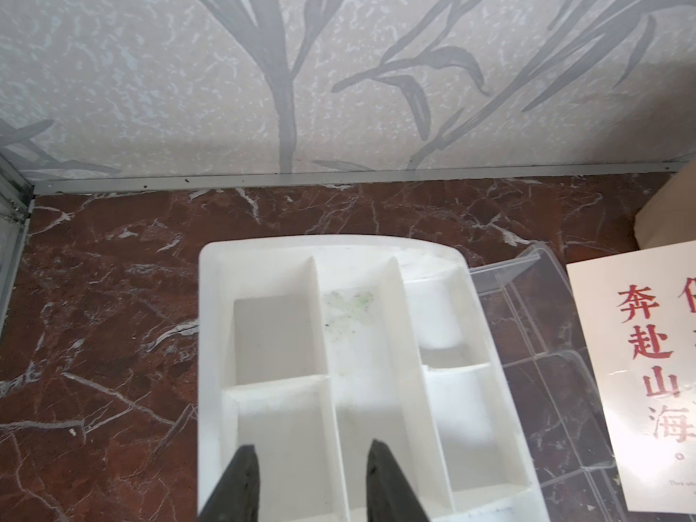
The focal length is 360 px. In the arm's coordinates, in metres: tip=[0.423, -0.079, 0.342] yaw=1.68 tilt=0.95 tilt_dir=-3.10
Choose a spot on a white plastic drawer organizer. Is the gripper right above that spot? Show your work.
White plastic drawer organizer: at (348, 346)
Going straight down, the gripper lands at: (293, 459)
Gap right in the image: about 0.034 m
Gap up in the image: about 0.061 m
Image right, in the arm's axes = (cos(yaw), sin(yaw)) = (cos(1.68), sin(1.68)) = (-0.109, 0.994)
Image up, in the arm's axes = (-sin(yaw), cos(yaw)) = (-0.994, -0.109)
Move = gap right * image right + gap up * image up = 0.034 * (-0.109, 0.994) + 0.061 * (-0.994, -0.109) = (-0.064, 0.027) m
New position = tip + move = (0.423, -0.079) + (-0.064, 0.027) = (0.359, -0.052) m
Distance to move = sqrt((-0.064)^2 + 0.027^2) = 0.069 m
Lined up (within 0.02 m)? 0.069 >= 0.02, so no
